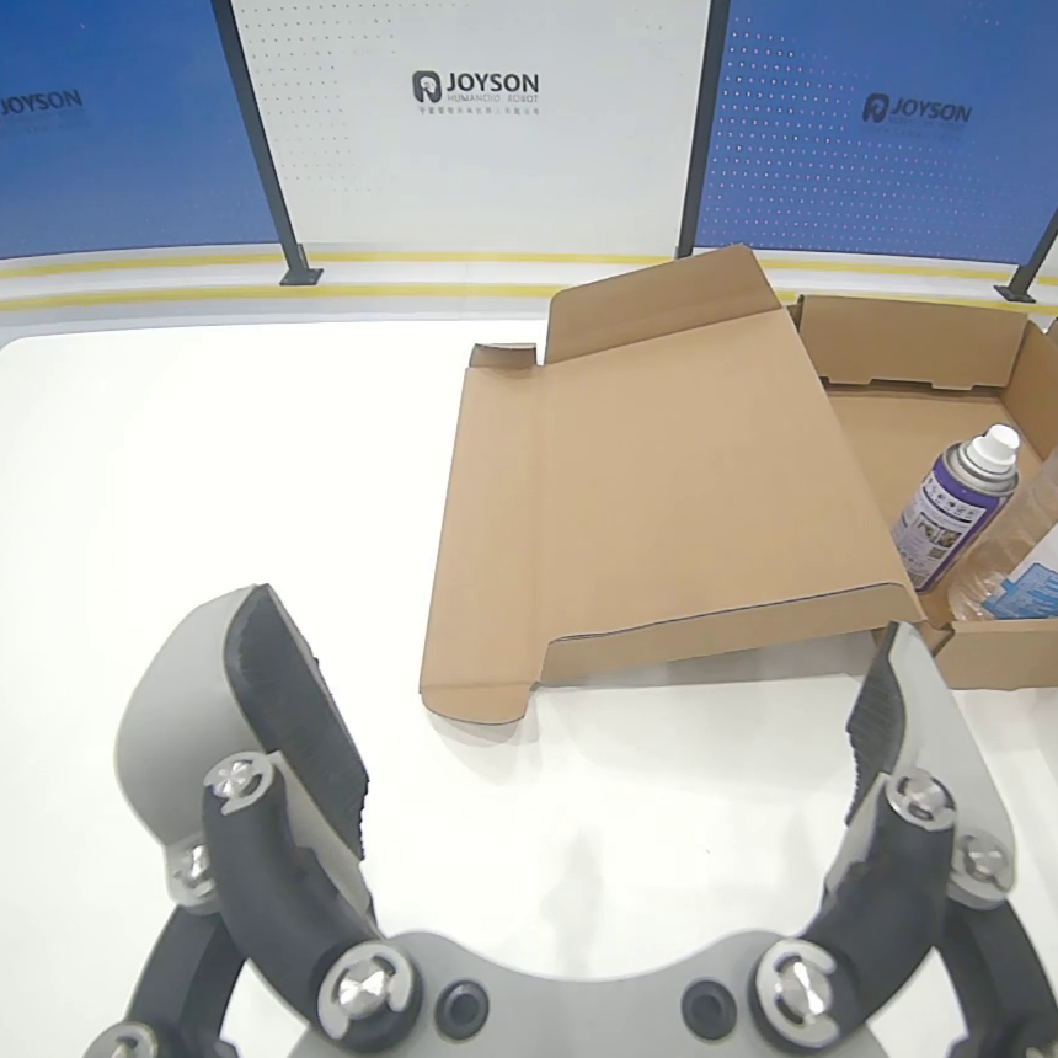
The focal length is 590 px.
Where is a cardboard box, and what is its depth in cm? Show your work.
Location: (653, 493)
Edges: (442, 529), (838, 429)
Apparent size = √((838 - 442)² + (529 - 429)²) = 408 px
Physical size ≈ 26.7 cm
Depth = focal length × physical size / apparent size = 590 × 26.7 / 408 = 38.6 cm
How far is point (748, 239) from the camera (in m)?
2.178
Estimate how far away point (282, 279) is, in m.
2.158
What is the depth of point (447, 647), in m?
0.340
